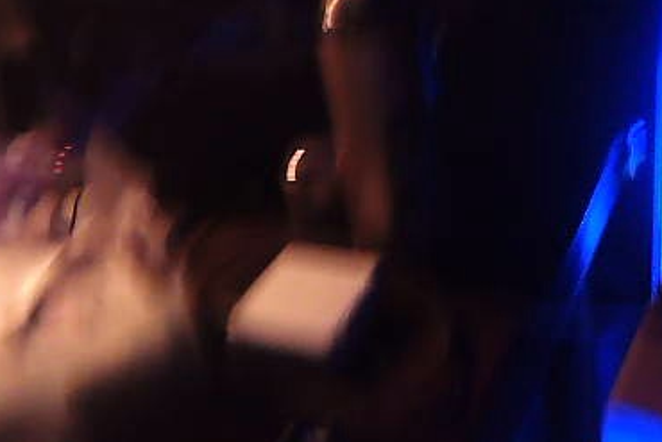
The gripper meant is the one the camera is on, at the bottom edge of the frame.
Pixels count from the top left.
Question: How far are you from the box seen at x=306, y=299? Measure from the fingertips. Use inches. A rough figure will do.
Answer: That's about 17 inches.

